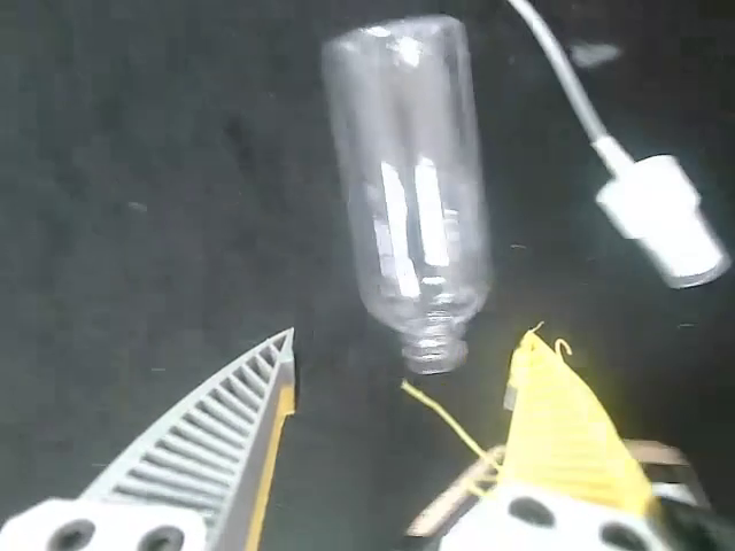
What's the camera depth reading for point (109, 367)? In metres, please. The range from the camera to point (109, 367) is 0.238 m.
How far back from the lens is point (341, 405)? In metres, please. In this image, the depth of point (341, 405) is roughly 0.223 m.
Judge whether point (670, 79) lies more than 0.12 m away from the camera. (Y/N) Y
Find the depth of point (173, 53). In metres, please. By my estimate, point (173, 53) is 0.200 m from the camera.
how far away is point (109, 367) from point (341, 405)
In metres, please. As the crow flies, point (341, 405) to point (109, 367) is 0.108 m.
